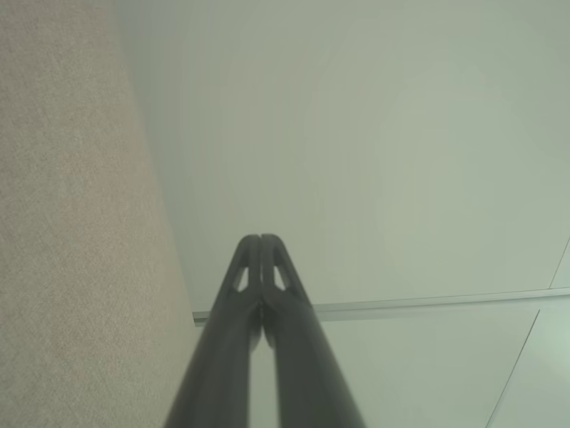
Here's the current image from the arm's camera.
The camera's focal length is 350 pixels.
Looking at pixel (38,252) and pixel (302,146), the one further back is pixel (302,146).
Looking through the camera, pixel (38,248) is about 19.4 centimetres away.
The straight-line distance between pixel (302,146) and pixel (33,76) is 60.2 centimetres.
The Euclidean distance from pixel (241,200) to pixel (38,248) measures 63.6 centimetres.
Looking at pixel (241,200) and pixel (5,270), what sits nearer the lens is pixel (5,270).
